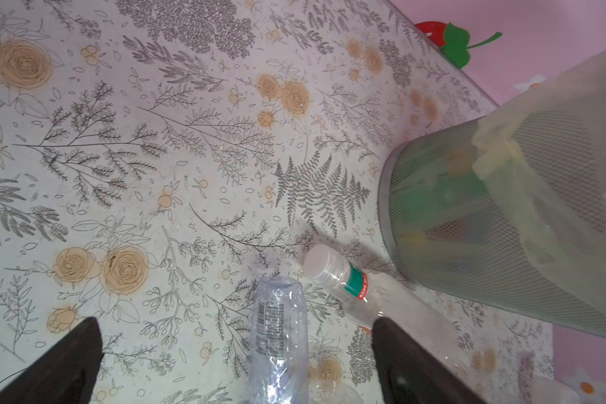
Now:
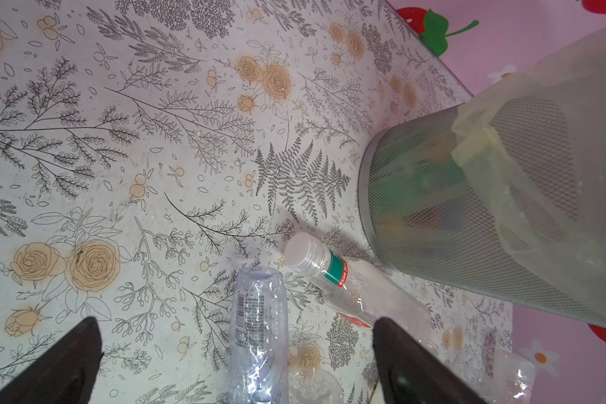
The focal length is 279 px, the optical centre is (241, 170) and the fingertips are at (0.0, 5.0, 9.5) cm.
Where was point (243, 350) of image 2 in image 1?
[263, 358]
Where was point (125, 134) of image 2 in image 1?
[155, 149]
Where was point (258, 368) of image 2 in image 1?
[278, 375]
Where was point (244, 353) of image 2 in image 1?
[265, 361]
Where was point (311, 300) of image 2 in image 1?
[332, 312]
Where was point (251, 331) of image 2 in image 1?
[271, 339]
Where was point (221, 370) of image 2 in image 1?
[242, 377]
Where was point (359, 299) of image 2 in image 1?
[381, 312]
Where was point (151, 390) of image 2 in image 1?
[175, 393]
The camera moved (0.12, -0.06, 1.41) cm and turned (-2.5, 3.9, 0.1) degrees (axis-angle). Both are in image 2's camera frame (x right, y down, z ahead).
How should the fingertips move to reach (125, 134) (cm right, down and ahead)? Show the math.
Match in image 1: (155, 149)
Lens distortion: small
Corrected for the turn = (155, 149) rotated by (2.5, -3.9, -0.1) degrees = (133, 136)
Shift in x = 133 - 125 = 8 px, too small to triangulate
Depth ≈ 24.7 cm
Right of the camera ≈ -10.3 cm
Down from the camera ≈ -3.0 cm
Offset = (right, down, depth) - fingertips = (-10.3, -3.0, 24.7) - (0.0, 5.0, 9.5) = (-10.3, -8.0, 15.2) cm
Between the fingers? no
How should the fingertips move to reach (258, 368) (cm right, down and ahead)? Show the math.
Match in image 1: (278, 375)
Lens distortion: small
Corrected for the turn = (278, 375) rotated by (2.5, -3.9, -0.1) degrees = (258, 356)
Shift in y = 356 - 368 = -12 px
Pixels from centre = 356 - 170 = 186 px
Depth = (focal length * move down - pixels from centre * move ahead) / shift = (279 * (-0.06) - 186 * 1.41) / (-12) = (-16.74 - 262.26) / (-12) = -279 / (-12) = 23.2 cm
Right of the camera ≈ 1.4 cm
Down from the camera ≈ 15.4 cm
Offset = (right, down, depth) - fingertips = (1.4, 15.4, 23.2) - (0.0, 5.0, 9.5) = (1.4, 10.4, 13.7) cm
Between the fingers? no
